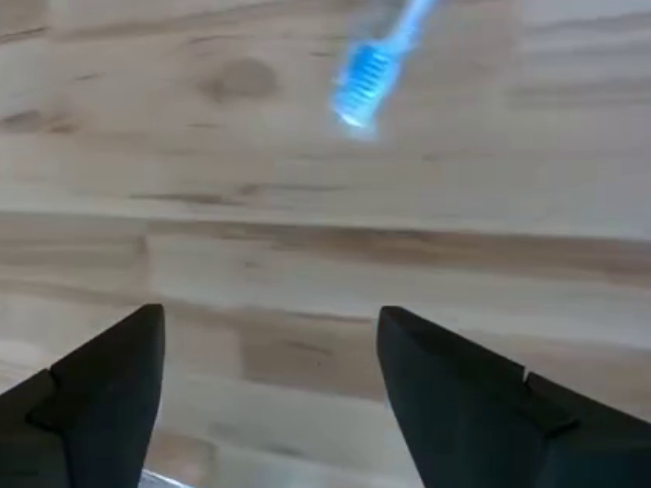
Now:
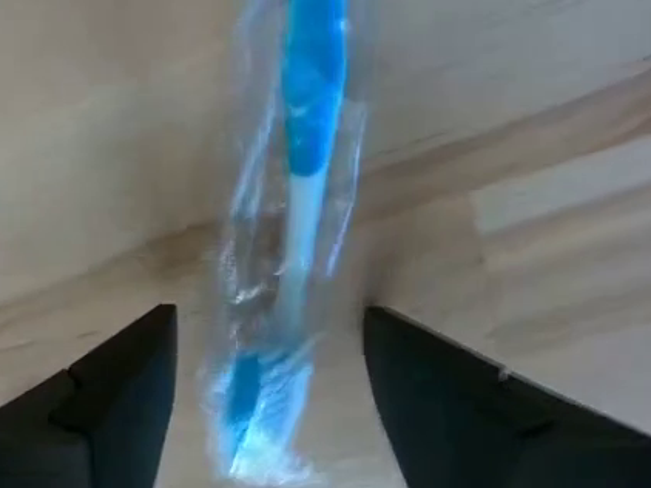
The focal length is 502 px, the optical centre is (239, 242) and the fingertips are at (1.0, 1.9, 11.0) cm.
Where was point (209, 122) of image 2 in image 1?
out of view
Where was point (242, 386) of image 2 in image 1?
[353, 72]
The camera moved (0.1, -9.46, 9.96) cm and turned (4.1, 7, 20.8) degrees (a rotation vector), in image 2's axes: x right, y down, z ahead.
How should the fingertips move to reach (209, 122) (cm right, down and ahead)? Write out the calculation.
Same point in image 1: out of view, so can't triangulate
Depth ≈ 10.5 cm
Right of the camera = (x − centre x) × depth ÷ focal length = (209 − 239) × 10.5 ÷ 502 = -0.6 cm
Down from the camera = (y − centre y) × depth ÷ focal length = (122 − 242) × 10.5 ÷ 502 = -2.5 cm
From the fingertips = (right, down, depth) − fingertips = (-0.6, -2.5, 10.5) − (1.0, 1.9, 11.0) = (-1.6, -4.4, -0.5) cm
Is that point where the fingertips would close? no
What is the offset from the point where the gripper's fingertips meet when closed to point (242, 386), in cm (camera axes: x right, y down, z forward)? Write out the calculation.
Same point in image 1: (353, 72)
Lens distortion: small
Without the rotation = (353, 72) rotated by (-4.1, -7, -20.8) degrees = (231, 95)
Parallax in y = 95 − 386 = -291 px
Pixels from centre = 95 − 242 = -147 px
Depth = (focal length × move down − pixels from centre × move ahead) ÷ parallax = (502 × (-9.46) − (-147) × 9.96) ÷ (-291) = (-4748.92 − (-1464.12)) ÷ (-291) = -3284.8 ÷ (-291) = 11.3 cm
Right of the camera = (x − centre x) × depth ÷ focal length = (242 − 239) × 11.3 ÷ 502 = 0.1 cm
Down from the camera = (y − centre y) × depth ÷ focal length = (386 − 242) × 11.3 ÷ 502 = 3.2 cm
From the fingertips = (right, down, depth) − fingertips = (0.1, 3.2, 11.3) − (1.0, 1.9, 11.0) = (-0.9, 1.3, 0.3) cm
Is that point where the fingertips would close? maybe
